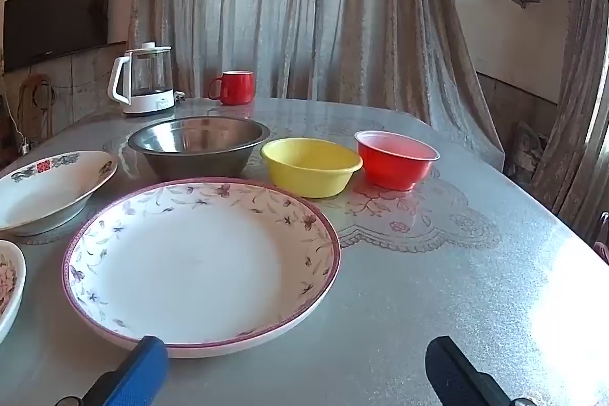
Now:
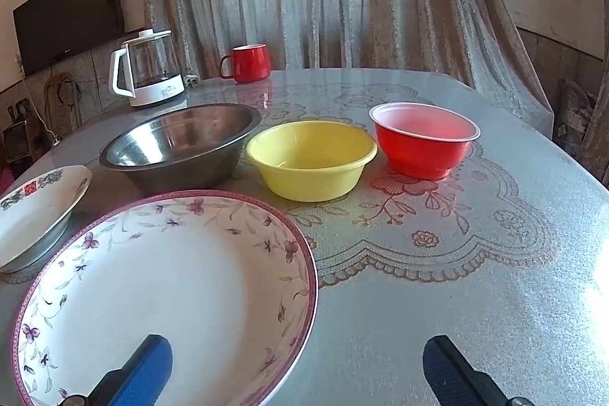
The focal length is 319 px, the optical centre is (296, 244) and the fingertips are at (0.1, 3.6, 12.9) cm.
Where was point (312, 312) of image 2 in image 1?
[338, 258]
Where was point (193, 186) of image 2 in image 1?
[215, 176]
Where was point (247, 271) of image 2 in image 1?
[273, 237]
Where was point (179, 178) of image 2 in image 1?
[197, 171]
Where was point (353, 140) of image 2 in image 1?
[343, 153]
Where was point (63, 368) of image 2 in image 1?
[113, 305]
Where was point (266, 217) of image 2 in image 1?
[286, 200]
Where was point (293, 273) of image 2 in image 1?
[313, 236]
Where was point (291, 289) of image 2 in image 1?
[313, 246]
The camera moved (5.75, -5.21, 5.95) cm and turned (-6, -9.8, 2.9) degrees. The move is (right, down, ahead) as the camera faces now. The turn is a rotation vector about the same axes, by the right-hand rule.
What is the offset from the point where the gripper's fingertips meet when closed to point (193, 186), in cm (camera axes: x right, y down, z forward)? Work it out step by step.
In image 1: (215, 176)
Lens distortion: small
Corrected for the turn = (215, 176) rotated by (6, 9.8, -2.9) degrees = (266, 146)
Shift in x = 266 - 193 = 73 px
Pixels from centre = 266 - 296 = -30 px
Depth = (focal length * move right - pixels from centre * move ahead) / shift = (319 * 5.75 - (-30) * 5.95) / 73 = (1834.25 - (-178.5)) / 73 = 2012.75 / 73 = 27.6 cm
Right of the camera ≈ -9.4 cm
Down from the camera ≈ -5.3 cm
Offset = (right, down, depth) - fingertips = (-9.4, -5.3, 27.6) - (0.1, 3.6, 12.9) = (-9.5, -8.9, 14.7) cm
Would closing now pinch that exact spot? no
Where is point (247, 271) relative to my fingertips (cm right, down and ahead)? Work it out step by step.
In image 1: (273, 237)
Lens distortion: small
Corrected for the turn = (273, 237) rotated by (6, 9.8, -2.9) degrees = (327, 203)
Shift in x = 327 - 247 = 80 px
Pixels from centre = 327 - 296 = 31 px
Depth = (focal length * move right - pixels from centre * move ahead) / shift = (319 * 5.75 - 31 * 5.95) / 80 = (1834.25 - 184.45) / 80 = 1649.8 / 80 = 20.6 cm
Right of the camera = (x - centre x) * depth / focal length = (247 - 296) * 20.6 / 319 = -3.2 cm
Down from the camera = (y - centre y) * depth / focal length = (271 - 244) * 20.6 / 319 = 1.7 cm
Offset = (right, down, depth) - fingertips = (-3.2, 1.7, 20.6) - (0.1, 3.6, 12.9) = (-3.3, -1.9, 7.7) cm
Would closing now pinch that exact spot? no
